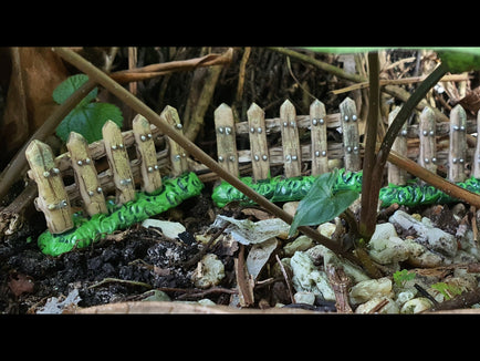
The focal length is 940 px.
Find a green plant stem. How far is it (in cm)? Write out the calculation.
Position in the image: (186, 143)
Endpoints: (55, 48), (352, 258)
Size in the image = √((352 - 55)² + (258 - 48)²) = 364 px
Real size ≈ 20.7 cm
Depth = focal length × real size / size in the image = 940 × 20.7 / 364 = 53.5 cm
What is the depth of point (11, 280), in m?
0.570
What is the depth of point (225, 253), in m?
0.592
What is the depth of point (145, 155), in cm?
67.4
